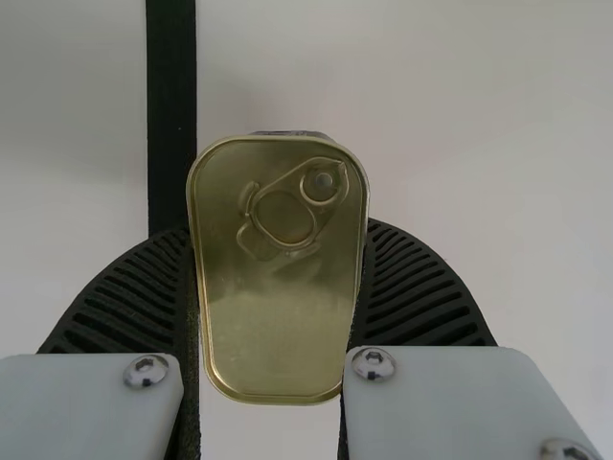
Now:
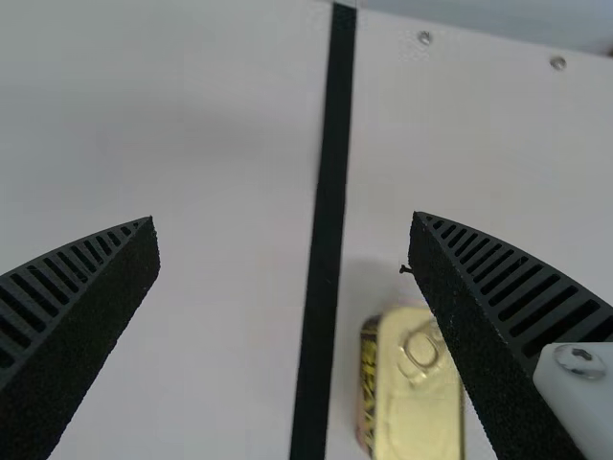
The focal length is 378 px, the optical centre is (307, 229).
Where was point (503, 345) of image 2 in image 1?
on the gripper
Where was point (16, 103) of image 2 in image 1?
out of view
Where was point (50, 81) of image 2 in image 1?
out of view
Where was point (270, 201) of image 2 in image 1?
[70, 14]
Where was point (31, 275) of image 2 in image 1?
on the gripper
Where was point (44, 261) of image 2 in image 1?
on the gripper
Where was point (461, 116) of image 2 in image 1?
out of view
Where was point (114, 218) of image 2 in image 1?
out of view
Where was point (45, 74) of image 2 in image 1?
out of view
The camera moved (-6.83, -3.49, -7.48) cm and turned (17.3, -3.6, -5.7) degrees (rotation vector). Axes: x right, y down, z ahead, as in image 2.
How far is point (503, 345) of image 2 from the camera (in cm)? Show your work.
Match in image 1: it moves with the camera, so can't triangulate
Depth ≈ 6.9 cm
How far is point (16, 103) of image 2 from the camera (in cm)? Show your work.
Match in image 1: out of view, so can't triangulate
Depth ≈ 28.3 cm
